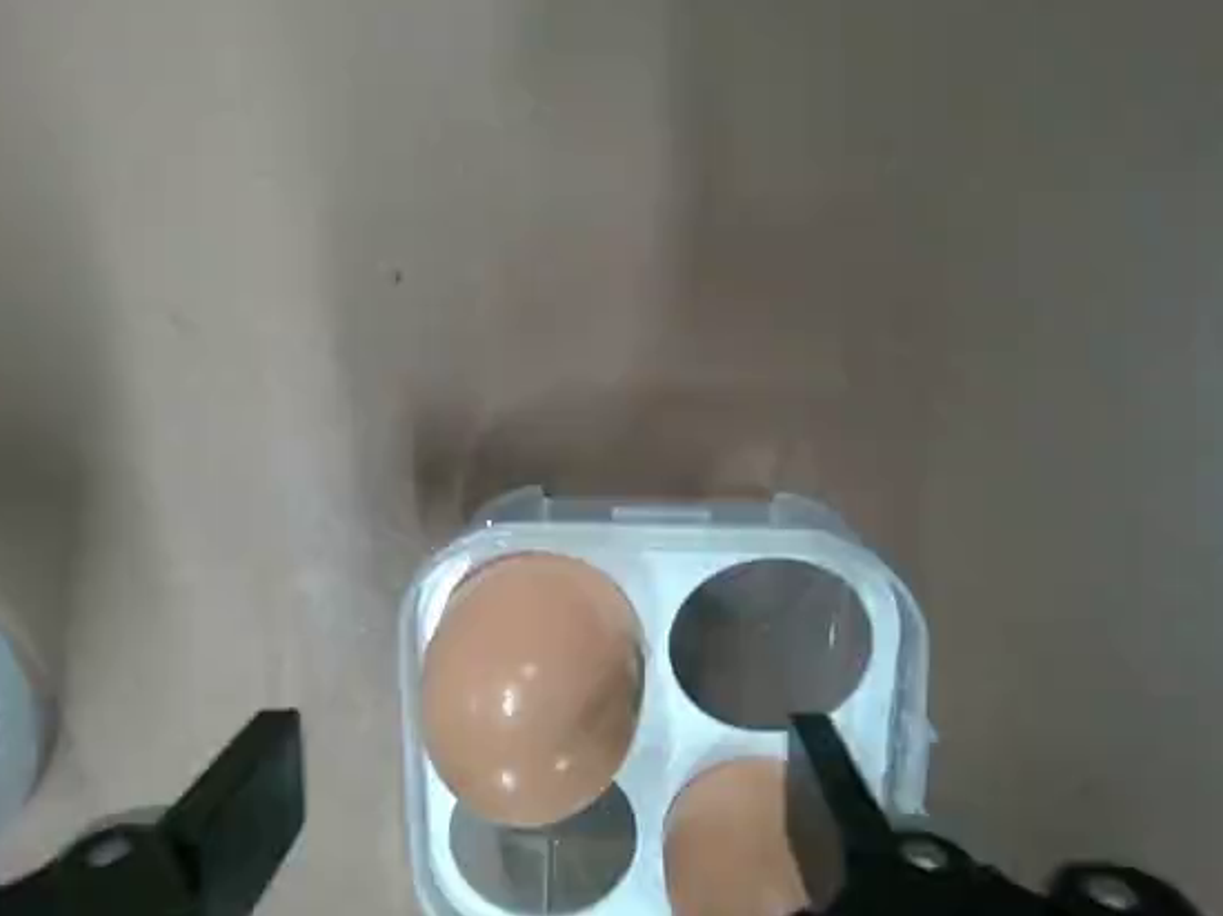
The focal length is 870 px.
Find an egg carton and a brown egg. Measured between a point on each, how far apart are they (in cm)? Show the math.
Egg carton: pixel (559, 897), depth ≈ 18.9 cm
Brown egg: pixel (534, 672), depth ≈ 14.5 cm
Offset in the image plane ≈ 6.1 cm
Depth offset = 18.9 − 14.5 = 4.4 cm
Total distance = √(offset in the image plane² + depth offset²) = √(6.1² + 4.4²) = 7.5 cm
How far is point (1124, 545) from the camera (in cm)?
19.5
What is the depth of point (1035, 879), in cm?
21.7
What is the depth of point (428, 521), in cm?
20.1
